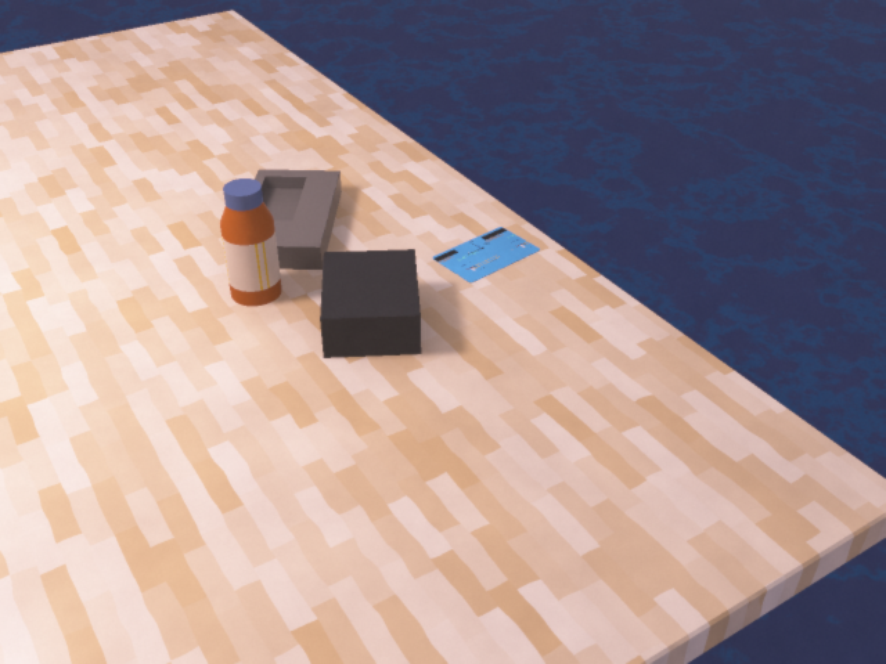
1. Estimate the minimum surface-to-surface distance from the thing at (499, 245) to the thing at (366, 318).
40 mm.
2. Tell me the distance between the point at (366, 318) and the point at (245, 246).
123 mm.
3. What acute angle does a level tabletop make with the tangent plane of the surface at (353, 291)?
0°.
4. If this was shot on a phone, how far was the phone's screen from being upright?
37°.
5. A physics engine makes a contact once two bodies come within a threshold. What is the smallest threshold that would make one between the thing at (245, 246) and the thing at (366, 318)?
38 mm.
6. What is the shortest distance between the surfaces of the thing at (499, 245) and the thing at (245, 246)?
138 mm.
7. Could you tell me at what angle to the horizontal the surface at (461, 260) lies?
0°.
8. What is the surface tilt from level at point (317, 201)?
0°.
